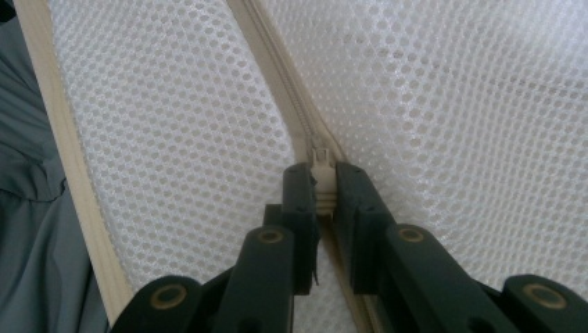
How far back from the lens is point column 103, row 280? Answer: Approximately 5.2in
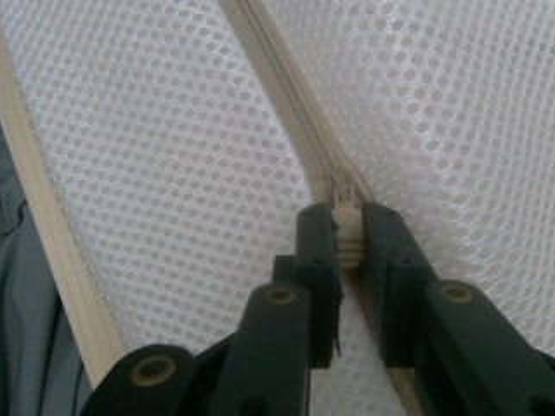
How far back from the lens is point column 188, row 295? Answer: Approximately 3.8in
